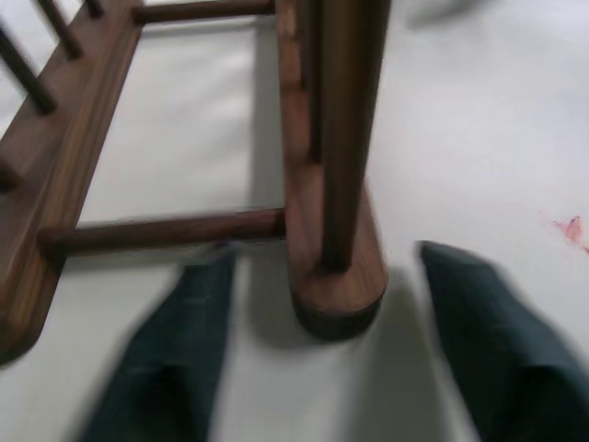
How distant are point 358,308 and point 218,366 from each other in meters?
0.03

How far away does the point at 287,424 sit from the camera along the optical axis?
86 millimetres

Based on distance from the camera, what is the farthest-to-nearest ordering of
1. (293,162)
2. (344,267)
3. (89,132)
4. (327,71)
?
(89,132) → (293,162) → (344,267) → (327,71)

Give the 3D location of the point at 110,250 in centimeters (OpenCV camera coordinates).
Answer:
(-5.6, 0.8, 11.1)

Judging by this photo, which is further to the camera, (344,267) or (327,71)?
(344,267)

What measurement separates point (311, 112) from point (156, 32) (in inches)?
5.97

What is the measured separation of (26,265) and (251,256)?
0.215 feet

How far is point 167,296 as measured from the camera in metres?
0.07

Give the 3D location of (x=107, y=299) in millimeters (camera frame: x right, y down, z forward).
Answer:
(-55, 23, 106)

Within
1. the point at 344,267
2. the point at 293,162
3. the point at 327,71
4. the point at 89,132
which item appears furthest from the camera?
the point at 89,132

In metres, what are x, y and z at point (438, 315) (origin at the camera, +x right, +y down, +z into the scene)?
(0.036, 0.023, 0.091)

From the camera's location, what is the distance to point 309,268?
0.304ft

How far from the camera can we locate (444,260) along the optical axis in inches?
3.43

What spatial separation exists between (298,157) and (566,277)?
0.09 meters

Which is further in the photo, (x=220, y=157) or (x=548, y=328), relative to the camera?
(x=220, y=157)

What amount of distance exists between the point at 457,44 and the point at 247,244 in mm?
155

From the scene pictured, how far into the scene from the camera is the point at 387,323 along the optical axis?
0.10m

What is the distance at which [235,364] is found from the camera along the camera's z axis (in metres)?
0.09

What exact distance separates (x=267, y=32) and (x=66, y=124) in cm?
11.5

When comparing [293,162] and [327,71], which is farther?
[293,162]

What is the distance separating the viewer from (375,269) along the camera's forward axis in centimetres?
9.2

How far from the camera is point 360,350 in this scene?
0.311 ft

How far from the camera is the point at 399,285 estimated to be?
0.343 feet
